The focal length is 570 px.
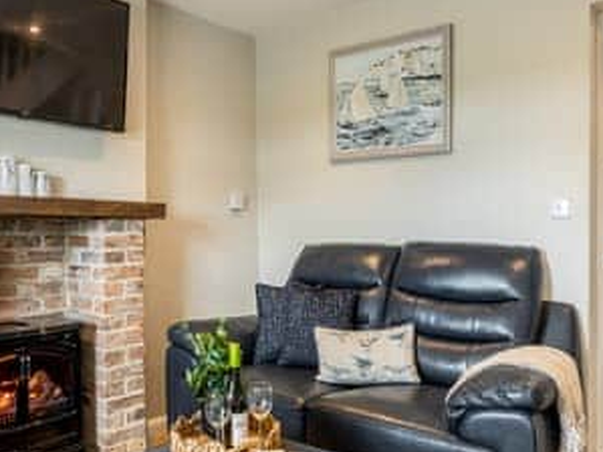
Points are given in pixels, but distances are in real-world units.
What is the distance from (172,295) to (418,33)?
2.13 meters

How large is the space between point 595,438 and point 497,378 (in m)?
1.15

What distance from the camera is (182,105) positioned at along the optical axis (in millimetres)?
3611

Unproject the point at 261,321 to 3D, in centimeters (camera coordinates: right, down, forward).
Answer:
(-21, 51, 300)

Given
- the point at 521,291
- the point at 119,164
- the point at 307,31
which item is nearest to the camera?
the point at 521,291

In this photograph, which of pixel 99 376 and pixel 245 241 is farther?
pixel 245 241

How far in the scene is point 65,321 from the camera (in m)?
2.77

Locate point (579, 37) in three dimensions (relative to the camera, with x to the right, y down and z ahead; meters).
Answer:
(1.33, -0.89, 2.70)

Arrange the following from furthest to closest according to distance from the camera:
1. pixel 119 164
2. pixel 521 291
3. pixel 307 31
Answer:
pixel 307 31, pixel 119 164, pixel 521 291

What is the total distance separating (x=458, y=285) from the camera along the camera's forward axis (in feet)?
8.92

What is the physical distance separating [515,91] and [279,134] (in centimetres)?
163

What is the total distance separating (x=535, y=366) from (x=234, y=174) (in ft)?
8.01

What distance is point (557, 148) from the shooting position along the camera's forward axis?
9.02 feet

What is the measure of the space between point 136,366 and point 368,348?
48.1 inches

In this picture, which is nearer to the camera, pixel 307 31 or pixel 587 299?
pixel 587 299

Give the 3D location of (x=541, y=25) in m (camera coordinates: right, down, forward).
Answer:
(1.19, -0.99, 2.82)

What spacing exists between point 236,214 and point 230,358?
7.38ft

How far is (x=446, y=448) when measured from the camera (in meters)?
1.94

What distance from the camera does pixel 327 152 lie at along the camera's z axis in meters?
3.66

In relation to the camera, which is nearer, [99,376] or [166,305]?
[99,376]

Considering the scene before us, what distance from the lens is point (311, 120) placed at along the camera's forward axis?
3758mm

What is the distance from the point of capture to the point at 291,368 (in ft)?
9.19

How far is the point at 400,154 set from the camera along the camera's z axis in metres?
3.30
